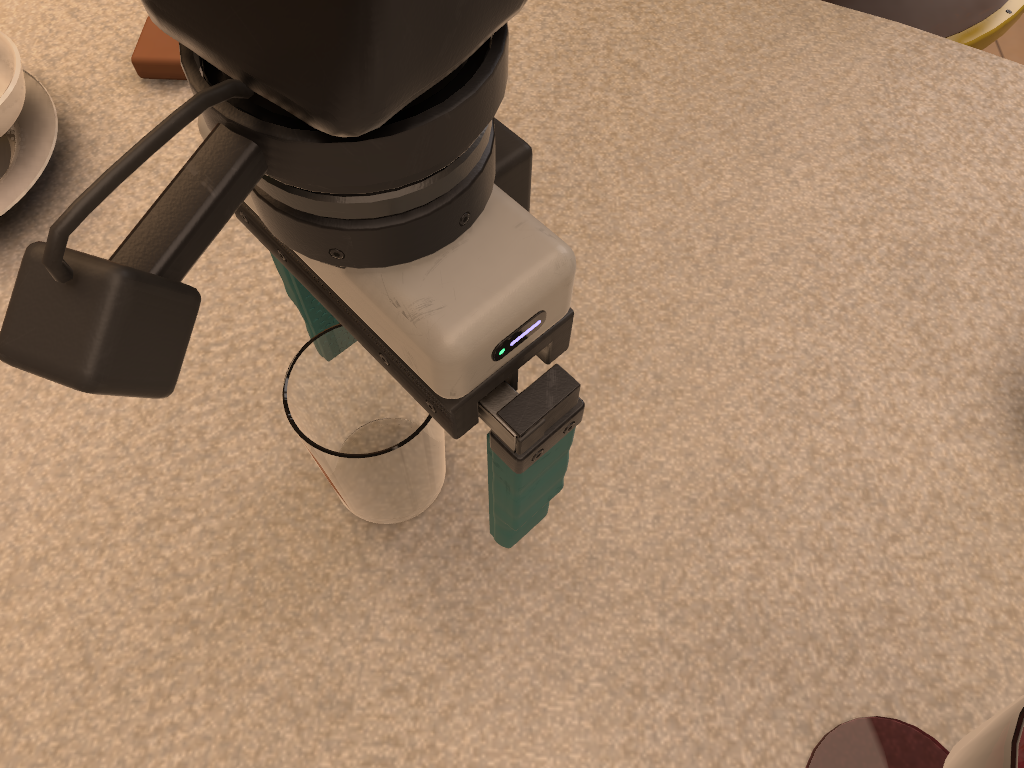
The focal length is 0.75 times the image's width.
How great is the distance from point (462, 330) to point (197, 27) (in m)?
0.08

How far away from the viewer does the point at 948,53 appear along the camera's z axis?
0.57 metres

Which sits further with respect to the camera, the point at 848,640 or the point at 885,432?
the point at 885,432

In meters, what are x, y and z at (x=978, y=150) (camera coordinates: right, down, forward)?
(0.316, -0.158, 0.524)

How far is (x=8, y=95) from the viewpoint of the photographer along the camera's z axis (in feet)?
1.48

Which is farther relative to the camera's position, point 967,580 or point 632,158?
point 632,158

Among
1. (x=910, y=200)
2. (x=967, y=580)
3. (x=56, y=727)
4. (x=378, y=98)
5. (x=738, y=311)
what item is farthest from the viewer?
(x=910, y=200)

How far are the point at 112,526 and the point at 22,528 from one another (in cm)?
4.4

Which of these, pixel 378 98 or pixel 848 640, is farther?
pixel 848 640

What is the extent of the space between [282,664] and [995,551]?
35.5cm

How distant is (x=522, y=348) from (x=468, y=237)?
33mm

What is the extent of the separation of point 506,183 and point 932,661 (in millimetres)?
308

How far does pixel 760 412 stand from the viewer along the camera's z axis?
42.6cm

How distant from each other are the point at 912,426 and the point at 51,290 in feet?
1.37

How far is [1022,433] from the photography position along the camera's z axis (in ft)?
1.39

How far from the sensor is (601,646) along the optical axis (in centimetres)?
36.5

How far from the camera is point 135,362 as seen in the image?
14.4cm

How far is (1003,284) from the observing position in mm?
470

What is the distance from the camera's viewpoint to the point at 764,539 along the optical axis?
391 mm

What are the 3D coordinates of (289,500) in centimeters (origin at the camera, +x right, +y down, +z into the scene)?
(-11.4, 6.0, 39.7)

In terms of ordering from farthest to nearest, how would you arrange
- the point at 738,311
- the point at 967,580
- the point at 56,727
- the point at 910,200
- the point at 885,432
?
the point at 910,200 → the point at 738,311 → the point at 885,432 → the point at 967,580 → the point at 56,727

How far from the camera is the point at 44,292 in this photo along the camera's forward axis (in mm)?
139

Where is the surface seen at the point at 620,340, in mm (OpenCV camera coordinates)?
(63, -25, 447)
